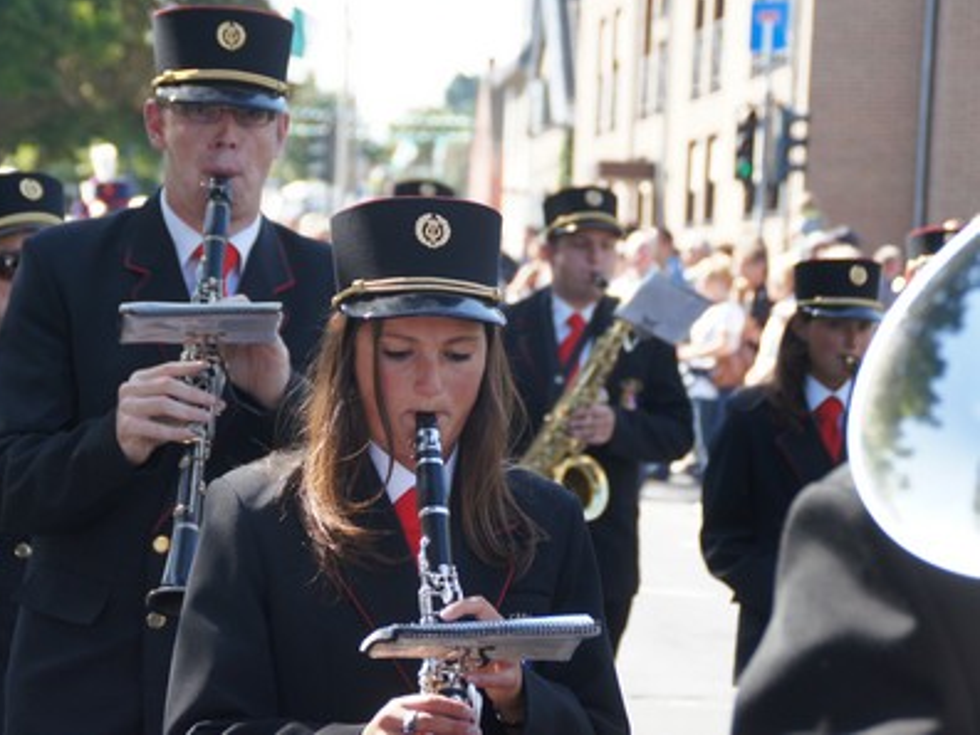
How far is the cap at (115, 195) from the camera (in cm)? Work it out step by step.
Edges: (94, 193), (132, 193)
True size ≈ 19.7 cm
Apparent size = 132 − 94 = 38 px
Focal length ≈ 3530 px
Distance from the camera = focal length × true size ÷ apparent size = 3530 × 19.7 ÷ 38 = 1830.0 cm
